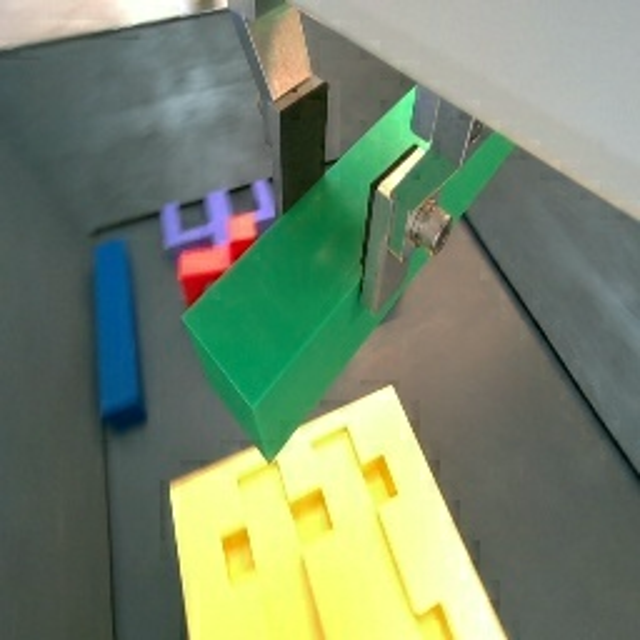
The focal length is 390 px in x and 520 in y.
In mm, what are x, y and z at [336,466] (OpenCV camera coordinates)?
(23, 103, 375)

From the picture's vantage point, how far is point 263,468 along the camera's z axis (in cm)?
36.9

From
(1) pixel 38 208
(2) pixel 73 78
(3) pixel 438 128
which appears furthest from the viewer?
(2) pixel 73 78

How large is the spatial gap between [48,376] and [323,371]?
37.6cm

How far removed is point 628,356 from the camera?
44.0 centimetres

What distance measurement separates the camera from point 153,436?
0.43m

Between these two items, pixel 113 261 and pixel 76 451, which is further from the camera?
pixel 113 261

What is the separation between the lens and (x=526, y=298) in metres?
0.52

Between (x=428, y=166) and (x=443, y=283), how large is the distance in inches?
17.84

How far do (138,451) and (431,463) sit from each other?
0.32 metres

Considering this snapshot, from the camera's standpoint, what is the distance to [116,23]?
56.4 cm

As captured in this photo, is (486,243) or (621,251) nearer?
(621,251)

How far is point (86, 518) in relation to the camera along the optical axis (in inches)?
14.48

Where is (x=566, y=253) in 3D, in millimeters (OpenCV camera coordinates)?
(328, -67, 502)

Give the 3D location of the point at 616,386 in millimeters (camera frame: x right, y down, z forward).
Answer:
(347, 54, 443)

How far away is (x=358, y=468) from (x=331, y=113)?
0.45 metres

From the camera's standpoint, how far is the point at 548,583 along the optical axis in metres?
0.37

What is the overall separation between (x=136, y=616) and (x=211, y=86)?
534 mm

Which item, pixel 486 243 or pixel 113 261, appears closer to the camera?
pixel 113 261

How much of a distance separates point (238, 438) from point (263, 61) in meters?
0.34

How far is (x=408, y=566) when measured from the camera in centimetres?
32.7

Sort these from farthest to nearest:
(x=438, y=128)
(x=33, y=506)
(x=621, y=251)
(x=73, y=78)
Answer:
(x=73, y=78) > (x=621, y=251) > (x=33, y=506) > (x=438, y=128)

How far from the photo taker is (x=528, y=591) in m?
0.37
